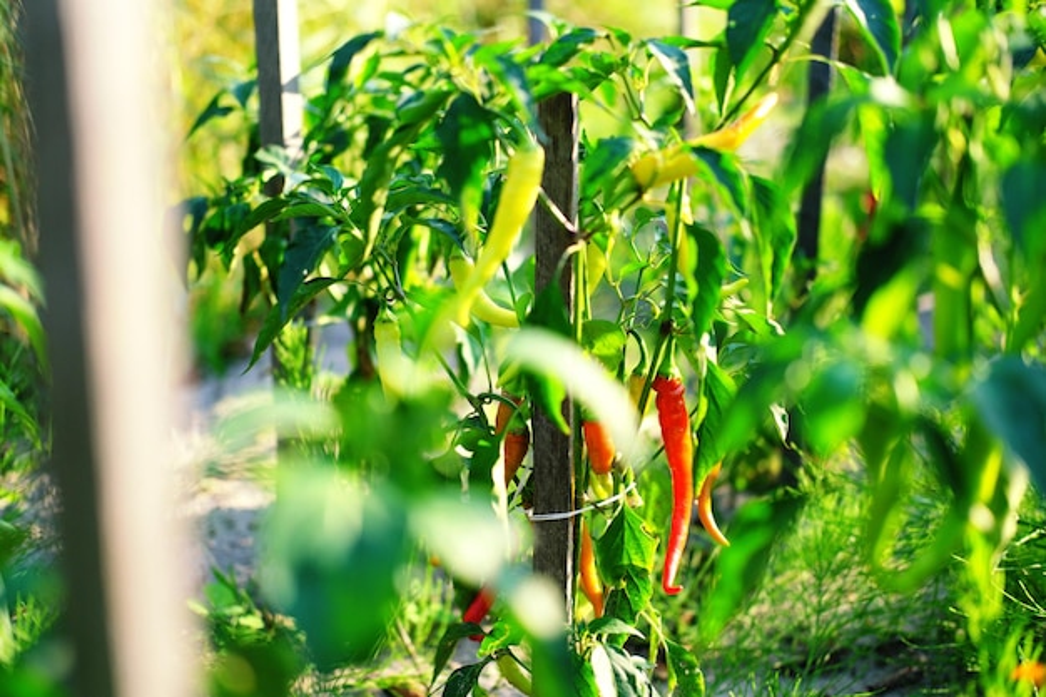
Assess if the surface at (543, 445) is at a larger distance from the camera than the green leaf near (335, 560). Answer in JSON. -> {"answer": true}
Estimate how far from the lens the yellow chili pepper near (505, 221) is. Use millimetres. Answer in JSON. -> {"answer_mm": 1356}
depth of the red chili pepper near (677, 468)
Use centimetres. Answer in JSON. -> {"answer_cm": 156.1}
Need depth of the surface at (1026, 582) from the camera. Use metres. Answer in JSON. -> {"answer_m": 1.959}
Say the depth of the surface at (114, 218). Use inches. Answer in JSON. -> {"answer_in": 41.1}
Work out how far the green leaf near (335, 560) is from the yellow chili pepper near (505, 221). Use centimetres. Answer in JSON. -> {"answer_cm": 40.4}
